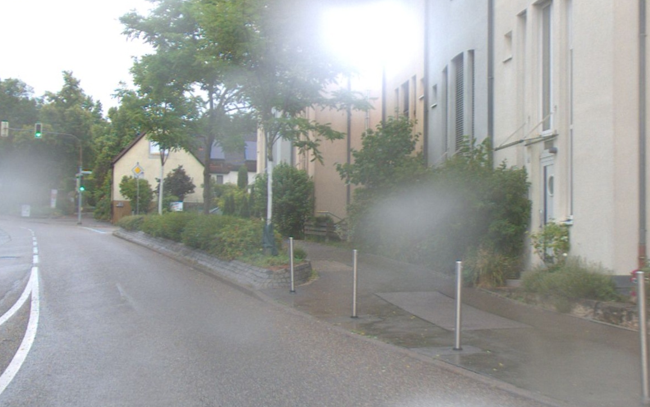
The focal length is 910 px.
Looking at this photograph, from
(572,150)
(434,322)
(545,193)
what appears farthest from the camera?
(545,193)

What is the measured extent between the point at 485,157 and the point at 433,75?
17.5 ft

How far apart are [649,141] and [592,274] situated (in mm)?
2199

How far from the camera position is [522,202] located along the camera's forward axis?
16957 millimetres

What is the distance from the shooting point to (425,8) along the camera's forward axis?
25136mm

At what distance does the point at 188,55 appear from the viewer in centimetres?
2457

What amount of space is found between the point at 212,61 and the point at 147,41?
5.04m

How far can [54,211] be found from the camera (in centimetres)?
8156

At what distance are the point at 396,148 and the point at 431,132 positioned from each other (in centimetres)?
124

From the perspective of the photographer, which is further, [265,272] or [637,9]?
[265,272]

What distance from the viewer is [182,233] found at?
27.8 meters

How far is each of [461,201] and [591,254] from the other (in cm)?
336

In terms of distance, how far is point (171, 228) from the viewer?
2823cm

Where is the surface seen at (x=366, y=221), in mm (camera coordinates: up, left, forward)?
(-459, -1121, 24293)

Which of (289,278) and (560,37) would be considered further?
(289,278)

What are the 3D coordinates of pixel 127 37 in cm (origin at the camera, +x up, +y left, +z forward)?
(471, 589, 2776)

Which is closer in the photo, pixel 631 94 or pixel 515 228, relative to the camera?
pixel 631 94

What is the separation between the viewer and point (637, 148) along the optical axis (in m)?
13.8

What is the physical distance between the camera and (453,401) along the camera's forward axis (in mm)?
7349

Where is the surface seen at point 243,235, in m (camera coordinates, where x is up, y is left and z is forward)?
(-0.69, 1.84, 20.68)

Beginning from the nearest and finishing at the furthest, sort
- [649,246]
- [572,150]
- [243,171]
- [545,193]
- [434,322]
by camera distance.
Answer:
[434,322] → [649,246] → [572,150] → [545,193] → [243,171]

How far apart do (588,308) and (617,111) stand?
2.98 metres

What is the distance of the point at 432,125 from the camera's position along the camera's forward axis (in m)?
24.2
